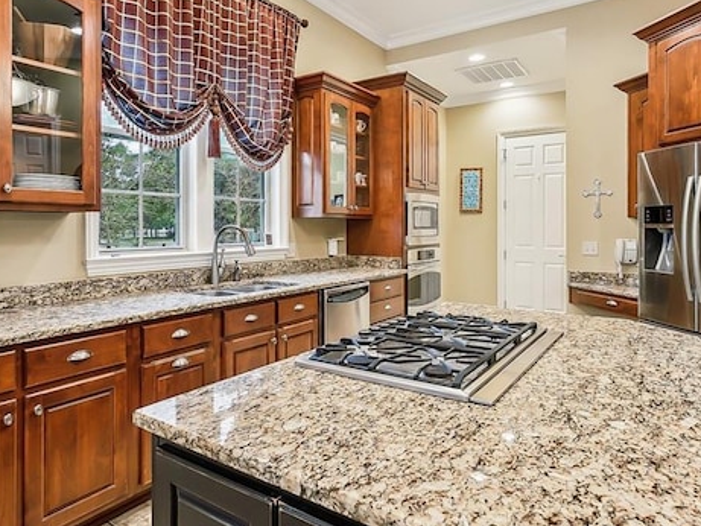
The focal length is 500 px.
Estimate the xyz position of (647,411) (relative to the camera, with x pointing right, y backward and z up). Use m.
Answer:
(0.60, -1.06, -0.30)

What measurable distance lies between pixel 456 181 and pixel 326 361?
548 centimetres

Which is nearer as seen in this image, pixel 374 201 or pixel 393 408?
pixel 393 408

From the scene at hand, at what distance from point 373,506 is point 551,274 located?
223 inches

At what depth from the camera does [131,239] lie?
9.40ft

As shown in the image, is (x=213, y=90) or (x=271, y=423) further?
(x=213, y=90)

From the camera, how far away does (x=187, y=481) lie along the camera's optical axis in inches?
37.3

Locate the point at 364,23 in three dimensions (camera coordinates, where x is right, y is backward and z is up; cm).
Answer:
(12, -465, 227)

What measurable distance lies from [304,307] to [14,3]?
2127 mm

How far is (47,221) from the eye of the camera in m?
2.36

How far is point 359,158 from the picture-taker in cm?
430

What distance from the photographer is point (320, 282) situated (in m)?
3.40

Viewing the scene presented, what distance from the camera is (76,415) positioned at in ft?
6.35

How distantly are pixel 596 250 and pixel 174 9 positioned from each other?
3534 millimetres

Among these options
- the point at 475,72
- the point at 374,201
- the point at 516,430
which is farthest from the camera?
the point at 475,72

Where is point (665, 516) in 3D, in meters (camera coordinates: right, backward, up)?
(0.40, -0.68, -0.32)

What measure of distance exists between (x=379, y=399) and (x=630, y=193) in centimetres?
356

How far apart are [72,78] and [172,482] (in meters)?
1.99

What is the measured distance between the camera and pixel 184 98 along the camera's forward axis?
288 centimetres

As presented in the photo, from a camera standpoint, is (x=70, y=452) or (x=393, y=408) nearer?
(x=393, y=408)

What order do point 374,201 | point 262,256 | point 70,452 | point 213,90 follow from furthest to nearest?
point 374,201
point 262,256
point 213,90
point 70,452

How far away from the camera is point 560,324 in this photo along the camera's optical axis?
195cm

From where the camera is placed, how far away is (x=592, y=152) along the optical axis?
4091 millimetres
